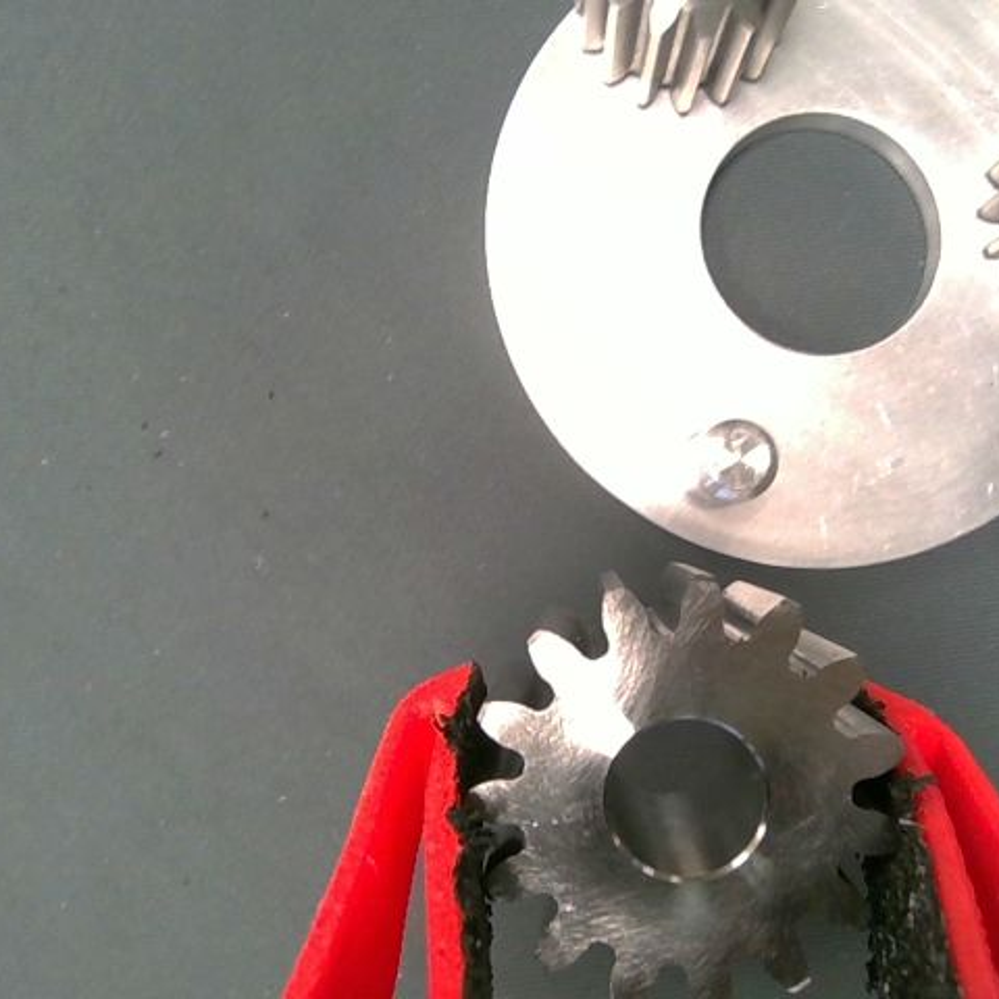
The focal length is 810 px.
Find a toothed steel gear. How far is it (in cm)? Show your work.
Location: (685, 802)
Edges: (485, 782), (856, 782)
Size in the image = 856 - 485 = 371 px
Physical size ≈ 3.5 cm
Depth = focal length · physical size / size in the image = 810 · 3.5 / 371 = 7.6 cm
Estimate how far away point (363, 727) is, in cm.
16.4
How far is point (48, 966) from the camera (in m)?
0.161
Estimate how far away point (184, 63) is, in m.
0.165
